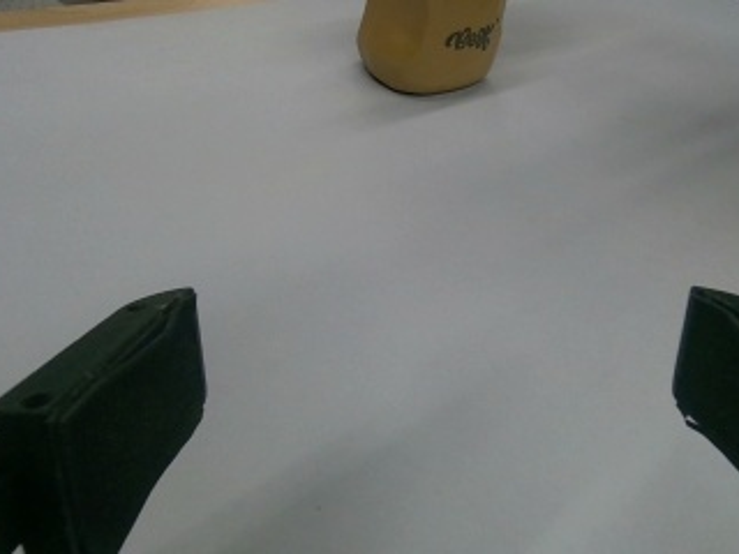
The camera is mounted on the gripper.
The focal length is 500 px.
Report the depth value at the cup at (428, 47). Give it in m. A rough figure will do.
Maybe 0.27 m.

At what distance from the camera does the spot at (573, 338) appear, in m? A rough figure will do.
It's 0.17 m away.

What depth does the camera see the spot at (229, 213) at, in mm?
Maybe 206 mm.

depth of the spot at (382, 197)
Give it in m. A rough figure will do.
Somewhere near 0.22 m.

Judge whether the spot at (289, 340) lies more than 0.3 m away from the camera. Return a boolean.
False

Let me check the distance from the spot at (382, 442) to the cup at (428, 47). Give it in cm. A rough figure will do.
It's about 22 cm.

